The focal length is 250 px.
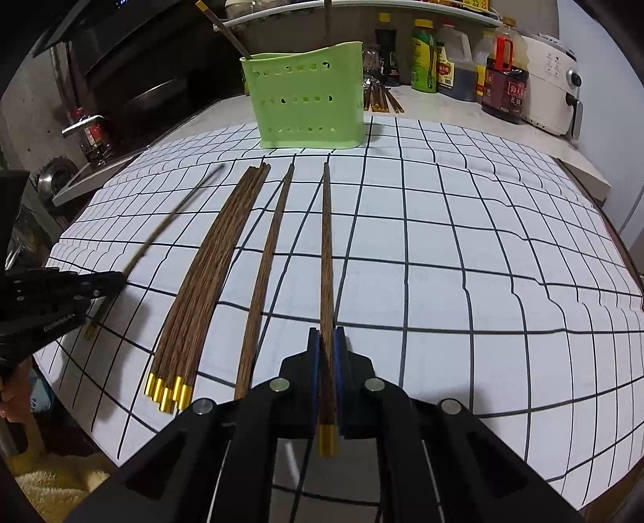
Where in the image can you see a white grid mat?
(463,250)

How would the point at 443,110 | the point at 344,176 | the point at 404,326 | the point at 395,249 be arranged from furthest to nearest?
the point at 443,110 → the point at 344,176 → the point at 395,249 → the point at 404,326

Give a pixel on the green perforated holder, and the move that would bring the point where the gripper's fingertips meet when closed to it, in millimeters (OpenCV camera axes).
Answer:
[308, 109], offset (-21, -231, 114)

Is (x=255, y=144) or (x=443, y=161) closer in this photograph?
(x=443, y=161)

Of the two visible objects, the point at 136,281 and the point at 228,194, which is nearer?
the point at 136,281

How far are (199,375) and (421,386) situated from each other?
4.85 inches

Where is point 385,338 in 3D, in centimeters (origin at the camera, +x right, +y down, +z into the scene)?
(3.3, 3.5, 12.9)

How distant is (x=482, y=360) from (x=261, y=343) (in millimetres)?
126

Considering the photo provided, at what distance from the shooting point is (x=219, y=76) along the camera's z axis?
0.617 m

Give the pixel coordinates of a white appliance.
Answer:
(556, 81)

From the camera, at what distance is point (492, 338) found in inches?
4.61

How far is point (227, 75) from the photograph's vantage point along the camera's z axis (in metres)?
0.618

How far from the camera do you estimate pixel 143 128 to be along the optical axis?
53.0 centimetres

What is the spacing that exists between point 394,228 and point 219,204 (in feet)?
0.556

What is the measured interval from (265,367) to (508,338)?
0.469 feet

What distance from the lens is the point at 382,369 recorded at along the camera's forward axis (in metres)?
0.119

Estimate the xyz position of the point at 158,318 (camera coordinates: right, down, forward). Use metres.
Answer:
(-0.122, 0.032, 0.150)

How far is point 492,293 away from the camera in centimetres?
13.5

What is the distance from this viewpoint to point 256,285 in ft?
0.517

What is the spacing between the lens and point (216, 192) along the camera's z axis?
24.2 centimetres
